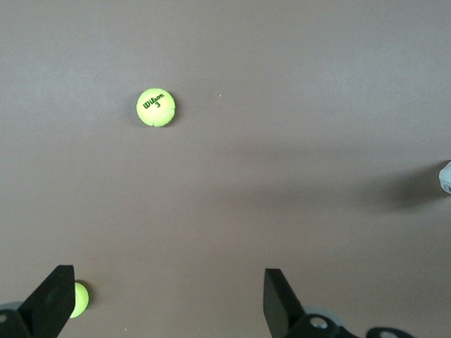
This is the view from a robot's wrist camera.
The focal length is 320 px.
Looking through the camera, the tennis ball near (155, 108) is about 55.6 cm away.
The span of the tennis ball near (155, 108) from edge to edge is 6.5 cm.
